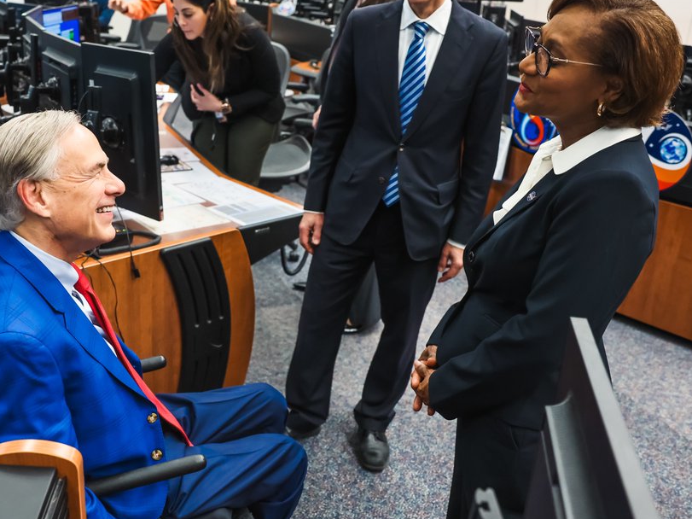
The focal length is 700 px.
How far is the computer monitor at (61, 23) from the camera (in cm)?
332.5
